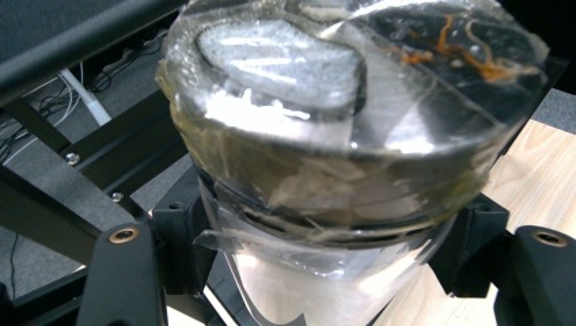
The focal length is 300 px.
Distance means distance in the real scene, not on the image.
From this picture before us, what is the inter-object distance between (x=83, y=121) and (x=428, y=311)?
1.736 m

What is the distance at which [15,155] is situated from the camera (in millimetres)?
1447

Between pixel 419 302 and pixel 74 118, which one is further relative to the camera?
pixel 74 118

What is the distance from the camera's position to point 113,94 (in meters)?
1.633

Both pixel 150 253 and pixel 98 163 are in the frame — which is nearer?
pixel 150 253

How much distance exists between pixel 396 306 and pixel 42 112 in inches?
78.75

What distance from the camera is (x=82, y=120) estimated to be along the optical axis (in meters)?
1.522

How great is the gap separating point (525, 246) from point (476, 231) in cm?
1.0

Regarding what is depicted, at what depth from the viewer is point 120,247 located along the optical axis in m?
0.063

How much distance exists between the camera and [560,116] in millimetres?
951

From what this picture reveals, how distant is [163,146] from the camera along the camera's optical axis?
8.77 inches

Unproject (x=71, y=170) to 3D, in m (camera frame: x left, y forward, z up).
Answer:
(0.984, 1.326, -0.032)

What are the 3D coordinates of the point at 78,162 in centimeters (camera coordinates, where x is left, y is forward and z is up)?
(13.3, 18.5, 0.1)

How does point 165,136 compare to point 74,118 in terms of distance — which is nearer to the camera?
point 165,136

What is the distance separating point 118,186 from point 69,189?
4.348 ft

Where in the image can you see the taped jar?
[340,136]

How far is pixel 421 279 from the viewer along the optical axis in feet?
1.166

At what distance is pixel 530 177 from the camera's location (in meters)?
0.405
